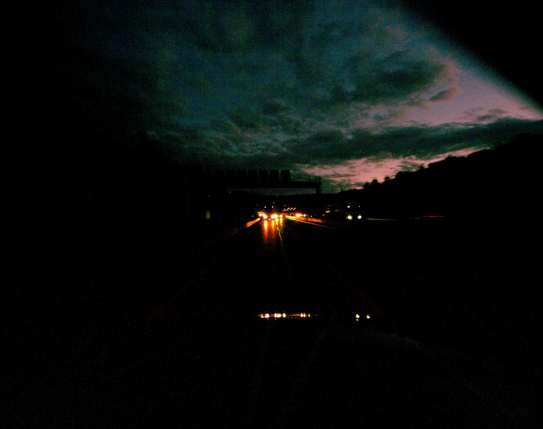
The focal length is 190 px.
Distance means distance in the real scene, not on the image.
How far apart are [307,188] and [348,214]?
523 inches

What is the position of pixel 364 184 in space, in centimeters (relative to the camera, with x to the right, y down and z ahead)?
(3676, -1282, 7634)

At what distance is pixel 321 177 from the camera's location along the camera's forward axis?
30.8 m

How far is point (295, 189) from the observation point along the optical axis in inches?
1219

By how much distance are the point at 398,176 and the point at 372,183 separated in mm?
9321

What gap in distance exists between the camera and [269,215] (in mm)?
48285

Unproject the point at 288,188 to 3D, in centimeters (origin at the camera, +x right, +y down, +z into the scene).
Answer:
(270, -467, 3131)

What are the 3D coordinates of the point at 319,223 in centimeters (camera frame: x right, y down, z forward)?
(541, 79, 2190)

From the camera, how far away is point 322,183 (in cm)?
3073

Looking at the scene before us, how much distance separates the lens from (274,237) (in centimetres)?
1308

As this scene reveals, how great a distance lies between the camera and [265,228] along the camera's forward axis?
2119 centimetres

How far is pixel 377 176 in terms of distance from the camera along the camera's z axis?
68898 mm

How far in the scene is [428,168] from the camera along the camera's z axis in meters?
49.1

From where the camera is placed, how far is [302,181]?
30.7 m
